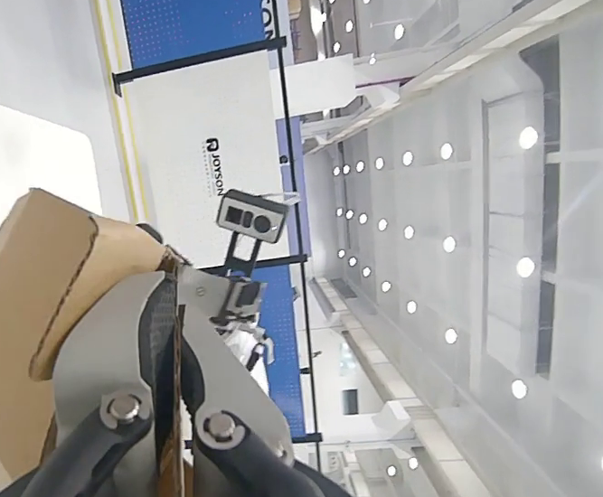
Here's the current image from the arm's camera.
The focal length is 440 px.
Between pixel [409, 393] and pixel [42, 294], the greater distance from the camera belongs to pixel [409, 393].
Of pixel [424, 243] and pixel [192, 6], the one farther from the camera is pixel [424, 243].
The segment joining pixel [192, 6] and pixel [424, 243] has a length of 4.77 m.
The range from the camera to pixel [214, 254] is 3.10 m.
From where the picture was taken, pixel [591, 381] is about 4.38 m away.
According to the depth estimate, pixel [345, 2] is 7.06 m from the camera.
